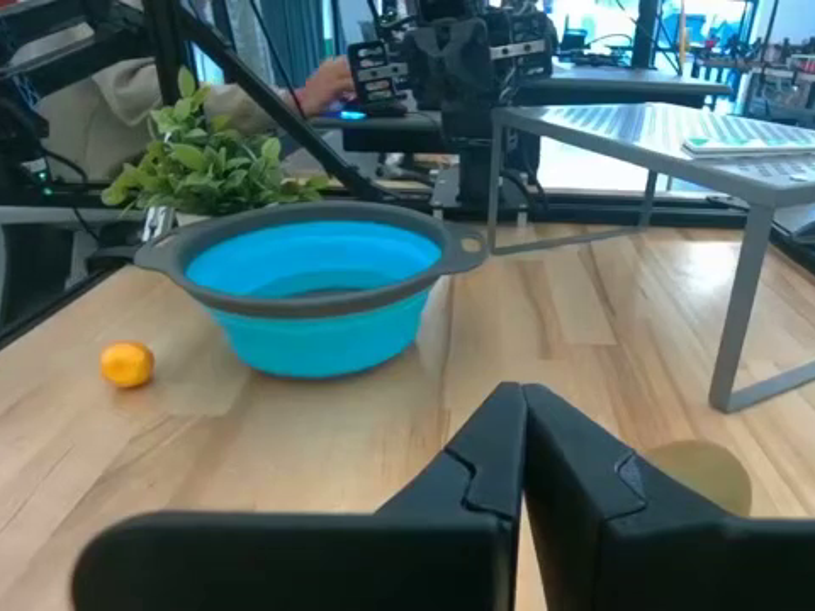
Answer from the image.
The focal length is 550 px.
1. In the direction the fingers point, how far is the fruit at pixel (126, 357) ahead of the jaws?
23.2 cm from the fingertips.
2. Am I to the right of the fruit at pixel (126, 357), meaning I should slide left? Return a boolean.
True
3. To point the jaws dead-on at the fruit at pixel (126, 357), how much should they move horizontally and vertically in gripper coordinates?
The gripper should go 24.3 cm left and 10.1 cm down.
